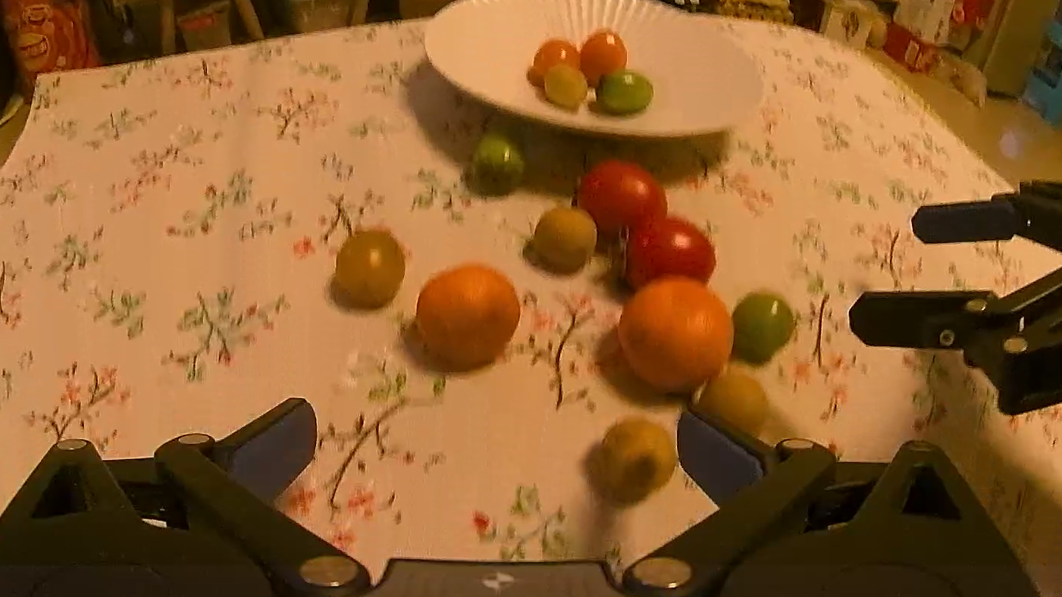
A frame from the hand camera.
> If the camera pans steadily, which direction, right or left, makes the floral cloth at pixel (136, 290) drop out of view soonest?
right
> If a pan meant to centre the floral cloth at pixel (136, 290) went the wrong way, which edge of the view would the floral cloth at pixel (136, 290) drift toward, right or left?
left
